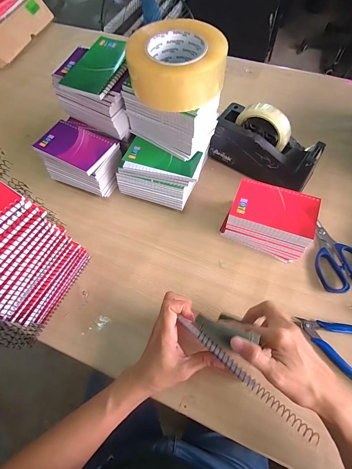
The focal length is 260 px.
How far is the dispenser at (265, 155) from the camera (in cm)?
48.6
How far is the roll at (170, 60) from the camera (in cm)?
35.6
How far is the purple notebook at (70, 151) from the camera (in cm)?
46.8
